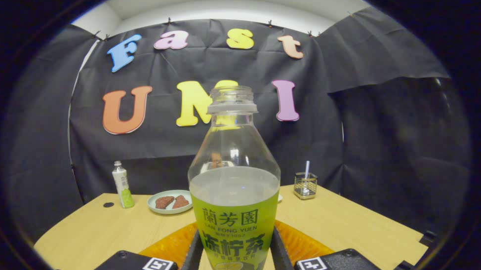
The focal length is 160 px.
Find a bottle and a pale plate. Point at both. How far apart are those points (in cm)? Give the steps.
Bottle: pixel (234, 169), depth ≈ 8.9 cm
Pale plate: pixel (177, 192), depth ≈ 64.9 cm
Offset across the image ≈ 30.8 cm
Depth offset = 64.9 − 8.9 = 56.0 cm
Straight-line distance = √(offset across the image² + depth offset²) = √(30.8² + 56.0²) = 63.9 cm
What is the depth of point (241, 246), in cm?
9.1
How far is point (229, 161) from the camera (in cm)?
9.0
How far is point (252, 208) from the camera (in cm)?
8.6
